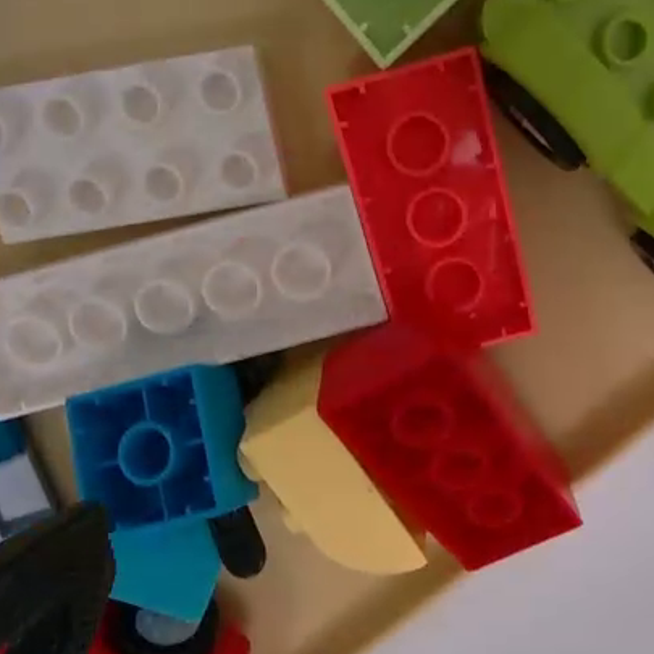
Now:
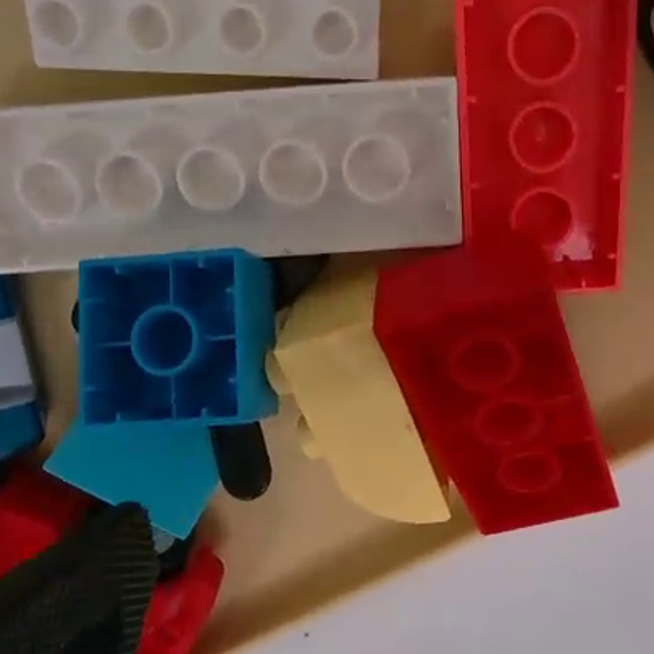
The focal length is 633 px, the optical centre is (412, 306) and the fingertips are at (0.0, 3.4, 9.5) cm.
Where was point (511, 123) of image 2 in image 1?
[406, 212]
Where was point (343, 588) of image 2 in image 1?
[360, 643]
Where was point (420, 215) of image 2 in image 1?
[348, 303]
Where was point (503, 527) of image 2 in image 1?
[484, 561]
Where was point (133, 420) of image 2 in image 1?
[131, 527]
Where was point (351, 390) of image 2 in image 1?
[313, 466]
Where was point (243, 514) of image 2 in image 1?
[258, 592]
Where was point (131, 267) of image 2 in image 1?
[109, 396]
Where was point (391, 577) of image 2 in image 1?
[399, 625]
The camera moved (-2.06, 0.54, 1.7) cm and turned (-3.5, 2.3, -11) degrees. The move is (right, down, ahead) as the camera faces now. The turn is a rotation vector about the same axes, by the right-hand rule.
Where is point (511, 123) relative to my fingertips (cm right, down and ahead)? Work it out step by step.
Same point in image 1: (406, 212)
Lens distortion: small
Without the rotation = (406, 212) rotated by (3.5, -2.3, 11) degrees = (403, 170)
Shift in x = 403 - 511 = -108 px
Pixels from centre = 403 - 412 = -9 px
Depth = (focal length * move right - pixels from centre * move ahead) / shift = (633 * (-2.06) - (-9) * 1.7) / (-108) = (-1303.98 - (-15.3)) / (-108) = -1288.68 / (-108) = 11.9 cm
Right of the camera = (x - centre x) * depth / focal length = (511 - 412) * 11.9 / 633 = 1.9 cm
Down from the camera = (y - centre y) * depth / focal length = (123 - 306) * 11.9 / 633 = -3.4 cm
From the fingertips = (right, down, depth) - fingertips = (1.9, -3.4, 11.9) - (0.0, 3.4, 9.5) = (1.9, -6.8, 2.4) cm
Would closing now pinch that exact spot? no
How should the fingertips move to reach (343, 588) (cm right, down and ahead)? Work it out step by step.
Same point in image 1: (360, 643)
Lens distortion: small
Without the rotation = (360, 643) rotated by (3.5, -2.3, 11) degrees = (278, 579)
Shift in x = 278 - 343 = -65 px
Pixels from centre = 278 - 412 = -134 px
Depth = (focal length * move right - pixels from centre * move ahead) / shift = (633 * (-2.06) - (-134) * 1.7) / (-65) = (-1303.98 - (-227.8)) / (-65) = -1076.18 / (-65) = 16.6 cm
Right of the camera = (x - centre x) * depth / focal length = (343 - 412) * 16.6 / 633 = -1.8 cm
Down from the camera = (y - centre y) * depth / focal length = (588 - 306) * 16.6 / 633 = 7.4 cm
From the fingertips = (right, down, depth) - fingertips = (-1.8, 7.4, 16.6) - (0.0, 3.4, 9.5) = (-1.8, 4.0, 7.1) cm
Would closing now pinch that exact spot? no
